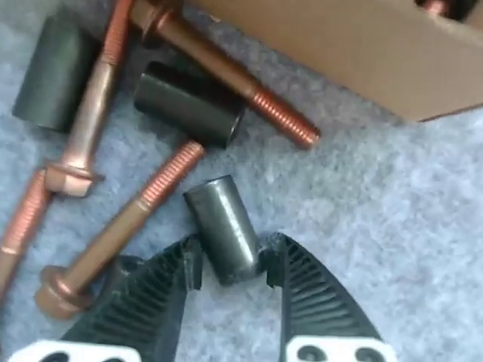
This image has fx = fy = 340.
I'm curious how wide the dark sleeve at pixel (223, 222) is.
Approximately 17 mm.
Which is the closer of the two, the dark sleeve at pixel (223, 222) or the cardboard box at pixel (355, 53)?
Pretty sure it's the cardboard box.
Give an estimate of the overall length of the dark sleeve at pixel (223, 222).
I'd say 34 mm.
